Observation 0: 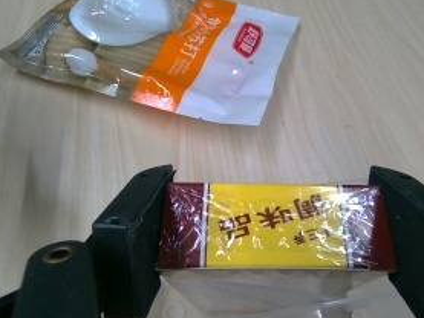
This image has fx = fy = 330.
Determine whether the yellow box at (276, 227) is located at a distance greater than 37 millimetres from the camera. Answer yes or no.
Yes.

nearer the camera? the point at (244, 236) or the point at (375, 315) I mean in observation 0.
The point at (244, 236).

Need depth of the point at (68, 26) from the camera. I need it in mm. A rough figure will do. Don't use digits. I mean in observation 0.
Two hundred seventy-four millimetres.

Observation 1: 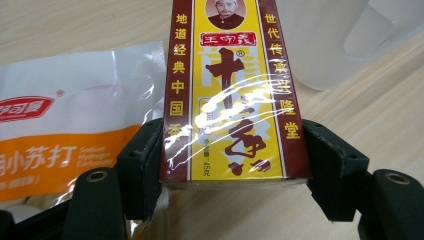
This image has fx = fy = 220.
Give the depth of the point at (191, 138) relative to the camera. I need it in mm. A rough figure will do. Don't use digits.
Eighty-two millimetres.

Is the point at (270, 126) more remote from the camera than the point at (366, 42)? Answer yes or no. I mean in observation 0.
No.

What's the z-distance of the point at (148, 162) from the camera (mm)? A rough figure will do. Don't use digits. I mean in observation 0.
Two hundred forty-two millimetres.

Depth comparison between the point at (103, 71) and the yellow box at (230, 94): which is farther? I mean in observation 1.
The point at (103, 71).

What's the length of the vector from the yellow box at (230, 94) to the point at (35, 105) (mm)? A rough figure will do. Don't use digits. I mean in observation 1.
One hundred forty-four millimetres.

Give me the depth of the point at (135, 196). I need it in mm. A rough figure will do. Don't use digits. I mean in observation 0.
Seventy-eight millimetres.

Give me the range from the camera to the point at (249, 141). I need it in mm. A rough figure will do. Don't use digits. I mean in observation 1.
Eighty-two millimetres.

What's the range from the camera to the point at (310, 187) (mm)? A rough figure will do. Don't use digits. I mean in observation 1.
Eighty-three millimetres.

